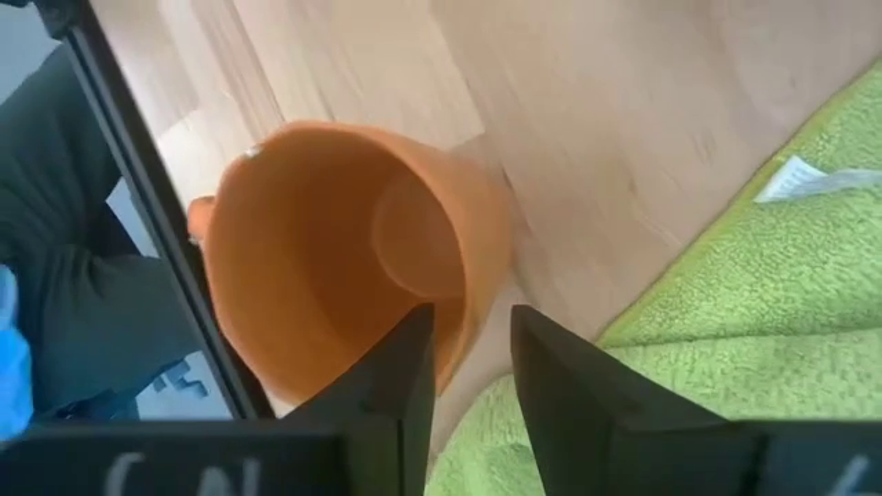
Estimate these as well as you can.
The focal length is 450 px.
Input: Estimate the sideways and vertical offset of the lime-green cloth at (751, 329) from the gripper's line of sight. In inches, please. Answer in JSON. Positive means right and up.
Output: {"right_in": 4.3, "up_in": -1.3}
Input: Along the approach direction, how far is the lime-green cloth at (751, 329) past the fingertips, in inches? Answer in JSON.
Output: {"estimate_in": 2.1}
